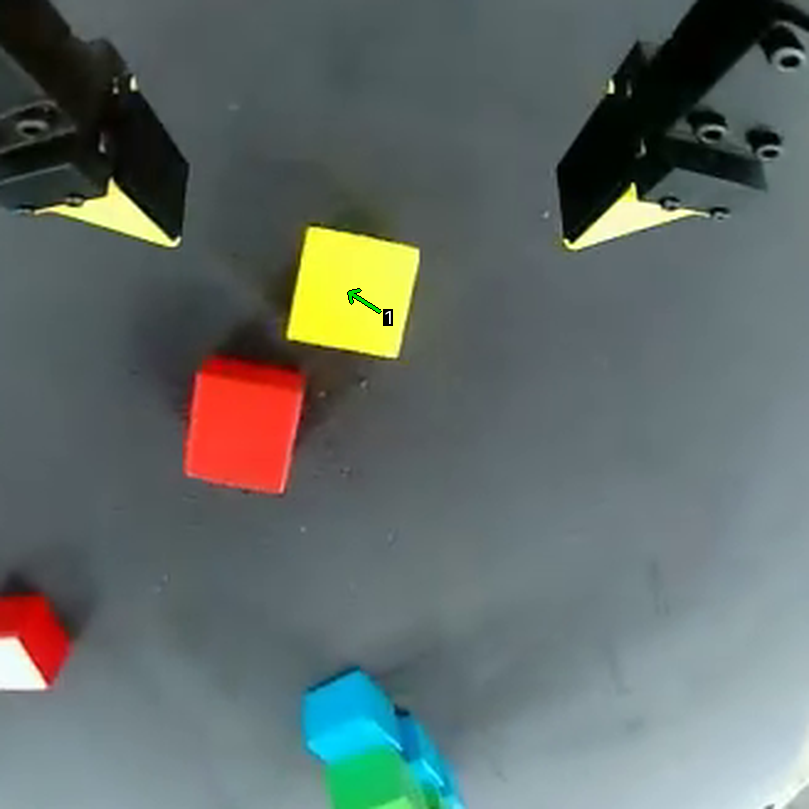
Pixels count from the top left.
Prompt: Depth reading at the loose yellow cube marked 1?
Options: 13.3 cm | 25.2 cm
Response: 13.3 cm

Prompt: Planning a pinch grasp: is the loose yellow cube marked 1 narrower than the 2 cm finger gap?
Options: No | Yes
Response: No

